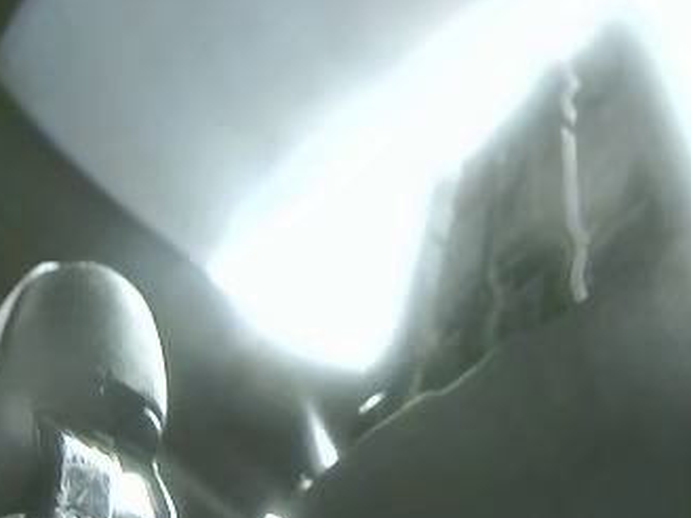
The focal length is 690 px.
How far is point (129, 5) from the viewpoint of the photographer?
1.456 ft

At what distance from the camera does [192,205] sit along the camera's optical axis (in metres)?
0.532

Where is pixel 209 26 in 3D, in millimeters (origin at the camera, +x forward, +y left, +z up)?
(420, 78, 136)

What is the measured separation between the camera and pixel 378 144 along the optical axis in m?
0.416

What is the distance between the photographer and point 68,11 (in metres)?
0.477

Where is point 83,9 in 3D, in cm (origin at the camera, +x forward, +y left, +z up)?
(46.9, 16.5, 16.0)

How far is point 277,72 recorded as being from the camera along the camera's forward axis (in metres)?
0.417

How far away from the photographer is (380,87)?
1.272 ft

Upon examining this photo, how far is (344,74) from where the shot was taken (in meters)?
0.393

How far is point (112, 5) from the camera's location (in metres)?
0.452

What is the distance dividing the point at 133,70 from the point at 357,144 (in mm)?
163

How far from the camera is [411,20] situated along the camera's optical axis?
0.352 meters

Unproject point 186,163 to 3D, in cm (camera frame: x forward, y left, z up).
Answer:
(50.6, 11.0, 6.7)
